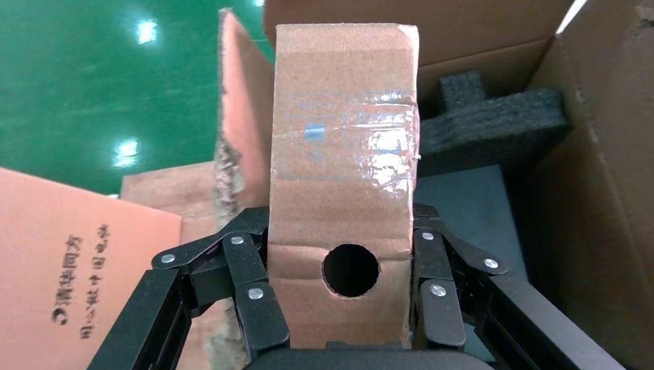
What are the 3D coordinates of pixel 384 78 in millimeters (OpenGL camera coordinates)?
(20, 37, -121)

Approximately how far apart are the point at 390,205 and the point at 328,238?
0.078 ft

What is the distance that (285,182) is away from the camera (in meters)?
0.122

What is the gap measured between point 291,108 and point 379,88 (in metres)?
0.032

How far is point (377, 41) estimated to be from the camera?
123 millimetres

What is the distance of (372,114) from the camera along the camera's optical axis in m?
0.120

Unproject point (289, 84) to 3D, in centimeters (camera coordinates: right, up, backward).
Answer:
(-1.3, 3.6, -12.5)

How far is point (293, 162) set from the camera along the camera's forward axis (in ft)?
0.401

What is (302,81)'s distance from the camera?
124 millimetres

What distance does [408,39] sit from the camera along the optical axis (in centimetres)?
12.2

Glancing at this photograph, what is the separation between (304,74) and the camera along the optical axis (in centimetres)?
12.4

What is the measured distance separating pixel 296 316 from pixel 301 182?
4.6 centimetres

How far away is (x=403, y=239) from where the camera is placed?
0.380ft

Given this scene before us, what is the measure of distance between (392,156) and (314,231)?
0.122ft

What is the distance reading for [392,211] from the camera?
0.117 m

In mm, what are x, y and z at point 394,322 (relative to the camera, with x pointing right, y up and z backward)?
(23, -46, -115)

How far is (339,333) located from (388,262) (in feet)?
0.097
